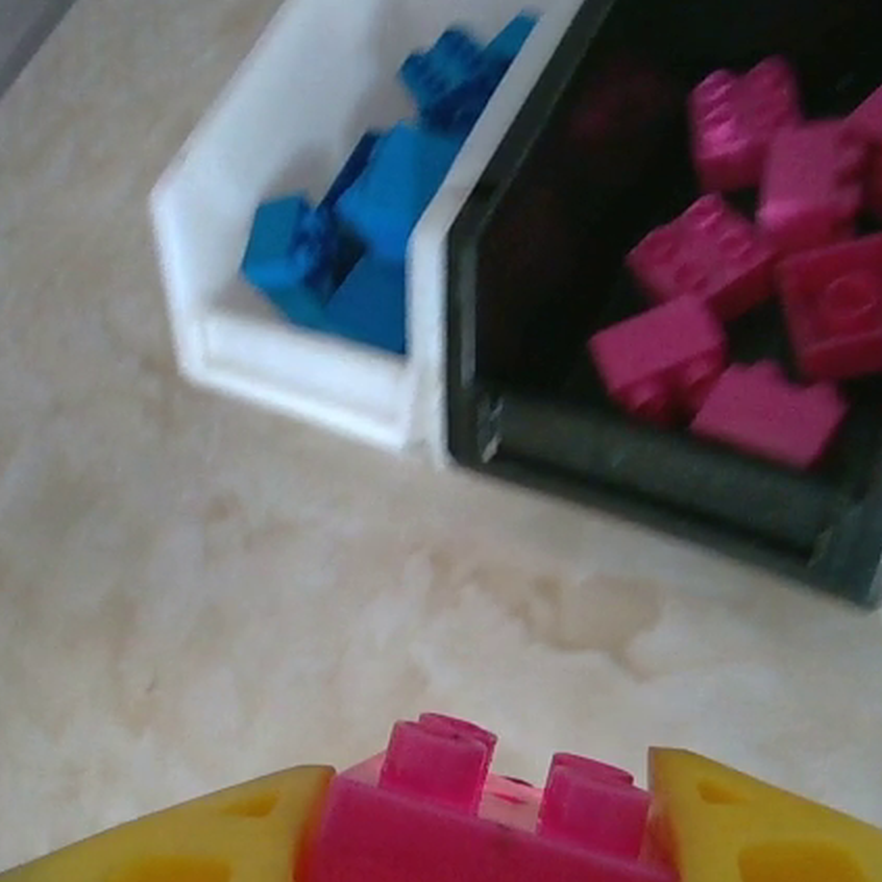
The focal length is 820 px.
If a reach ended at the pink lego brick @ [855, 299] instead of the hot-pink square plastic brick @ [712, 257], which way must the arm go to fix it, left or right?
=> Left.
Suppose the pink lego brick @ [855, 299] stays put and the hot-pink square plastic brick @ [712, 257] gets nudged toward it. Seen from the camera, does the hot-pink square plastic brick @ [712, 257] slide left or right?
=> Right.
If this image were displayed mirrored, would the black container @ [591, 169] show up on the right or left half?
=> Left.
